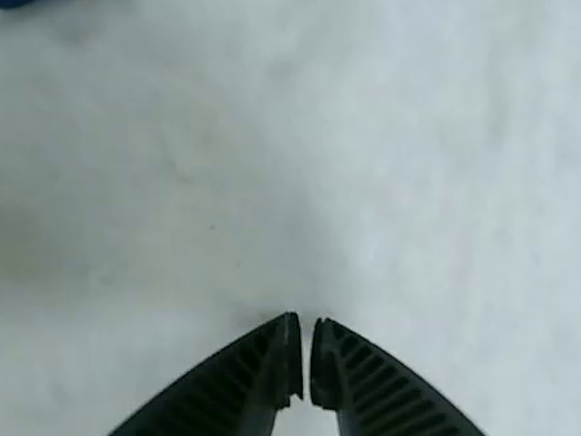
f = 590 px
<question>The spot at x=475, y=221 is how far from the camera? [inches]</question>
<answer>4.6</answer>
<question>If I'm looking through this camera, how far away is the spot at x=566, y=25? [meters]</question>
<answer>0.105</answer>
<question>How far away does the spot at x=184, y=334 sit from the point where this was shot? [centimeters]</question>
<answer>12.9</answer>
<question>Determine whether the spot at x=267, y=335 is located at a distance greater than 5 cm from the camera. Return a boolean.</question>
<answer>true</answer>
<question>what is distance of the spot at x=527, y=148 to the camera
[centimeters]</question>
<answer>11.2</answer>
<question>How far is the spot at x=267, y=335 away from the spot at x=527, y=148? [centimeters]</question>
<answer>6.2</answer>
